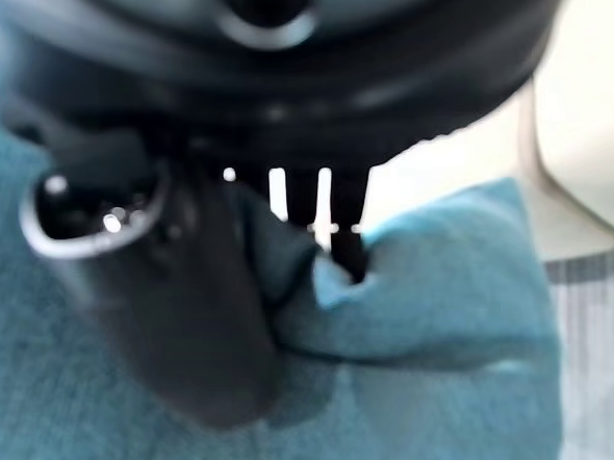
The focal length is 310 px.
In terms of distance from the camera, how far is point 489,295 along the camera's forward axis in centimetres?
9.4

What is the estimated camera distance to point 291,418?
9.7 cm

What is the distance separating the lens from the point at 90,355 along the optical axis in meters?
0.087

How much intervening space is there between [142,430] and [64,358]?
0.098ft

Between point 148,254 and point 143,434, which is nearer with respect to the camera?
point 148,254

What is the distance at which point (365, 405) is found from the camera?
0.323 feet

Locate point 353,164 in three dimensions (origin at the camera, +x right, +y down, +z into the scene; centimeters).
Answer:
(1.1, -1.5, 7.4)

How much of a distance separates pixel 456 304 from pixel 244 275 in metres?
0.061

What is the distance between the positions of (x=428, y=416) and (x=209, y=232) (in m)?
0.085

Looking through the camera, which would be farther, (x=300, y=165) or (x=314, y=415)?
(x=314, y=415)

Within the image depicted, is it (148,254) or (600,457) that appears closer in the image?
(148,254)

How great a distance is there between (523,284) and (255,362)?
0.084 metres

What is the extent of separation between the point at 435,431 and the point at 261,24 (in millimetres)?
113

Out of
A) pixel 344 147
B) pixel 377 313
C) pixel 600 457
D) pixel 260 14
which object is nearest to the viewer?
pixel 260 14

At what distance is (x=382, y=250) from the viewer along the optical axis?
0.104 metres

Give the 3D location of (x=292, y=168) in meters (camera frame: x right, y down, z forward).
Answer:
(-0.003, -0.015, 0.076)

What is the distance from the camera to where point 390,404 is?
0.098 meters

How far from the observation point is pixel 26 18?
0.044 meters

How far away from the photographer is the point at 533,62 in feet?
0.195

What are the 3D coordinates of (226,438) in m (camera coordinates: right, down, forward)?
(-0.024, 0.061, 0.090)

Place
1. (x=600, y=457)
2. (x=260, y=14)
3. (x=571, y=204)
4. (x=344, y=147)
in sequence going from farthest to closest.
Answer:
(x=600, y=457), (x=571, y=204), (x=344, y=147), (x=260, y=14)

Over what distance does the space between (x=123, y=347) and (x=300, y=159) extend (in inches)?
2.35

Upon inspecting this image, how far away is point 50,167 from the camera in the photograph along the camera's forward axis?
72 millimetres
